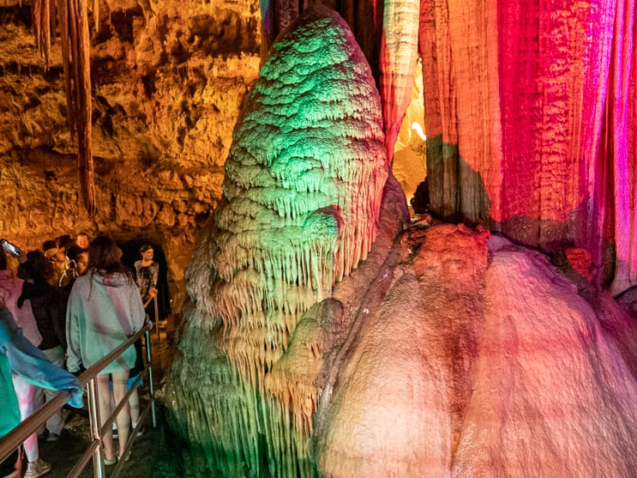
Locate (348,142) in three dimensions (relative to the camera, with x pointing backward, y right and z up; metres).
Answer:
(-3.99, 0.19, 0.61)

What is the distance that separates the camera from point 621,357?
3.78 meters

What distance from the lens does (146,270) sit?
6880mm

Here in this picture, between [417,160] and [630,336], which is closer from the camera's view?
[630,336]

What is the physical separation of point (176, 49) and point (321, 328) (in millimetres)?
7497

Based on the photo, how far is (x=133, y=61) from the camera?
9925mm

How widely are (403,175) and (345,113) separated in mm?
9166

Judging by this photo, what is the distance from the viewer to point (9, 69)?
32.3 ft

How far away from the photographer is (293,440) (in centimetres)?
393

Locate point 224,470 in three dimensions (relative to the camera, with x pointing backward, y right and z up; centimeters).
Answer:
(-417, -63, -154)

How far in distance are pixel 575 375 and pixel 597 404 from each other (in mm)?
183

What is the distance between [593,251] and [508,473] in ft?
6.59

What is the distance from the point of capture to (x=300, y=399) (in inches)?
151

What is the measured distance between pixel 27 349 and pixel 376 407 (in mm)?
1934

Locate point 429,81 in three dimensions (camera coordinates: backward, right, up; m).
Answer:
(-4.81, 0.84, 1.20)

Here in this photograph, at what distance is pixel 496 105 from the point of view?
14.6 ft

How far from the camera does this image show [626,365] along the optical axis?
379 centimetres

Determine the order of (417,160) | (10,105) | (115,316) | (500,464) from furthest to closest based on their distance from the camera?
1. (417,160)
2. (10,105)
3. (115,316)
4. (500,464)

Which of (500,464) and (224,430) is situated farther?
(224,430)

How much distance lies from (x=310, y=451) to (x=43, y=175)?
8086 millimetres

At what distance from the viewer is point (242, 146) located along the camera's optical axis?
422cm

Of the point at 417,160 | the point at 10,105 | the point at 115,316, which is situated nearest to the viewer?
the point at 115,316
